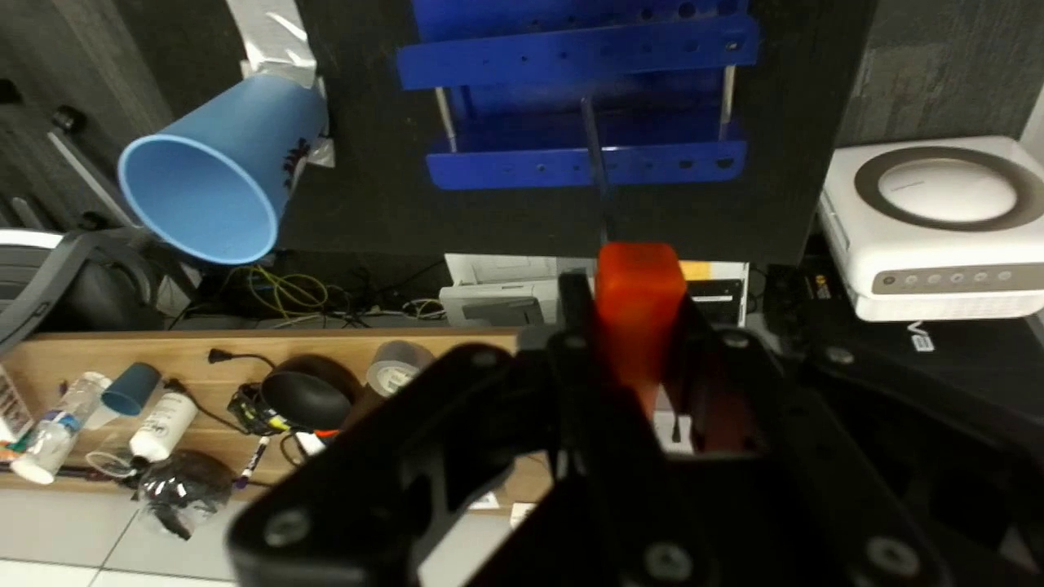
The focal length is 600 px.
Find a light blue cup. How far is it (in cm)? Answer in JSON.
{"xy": [208, 172], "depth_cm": 41.4}
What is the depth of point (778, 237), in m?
0.467
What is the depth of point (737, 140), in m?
0.372
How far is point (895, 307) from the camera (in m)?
1.020
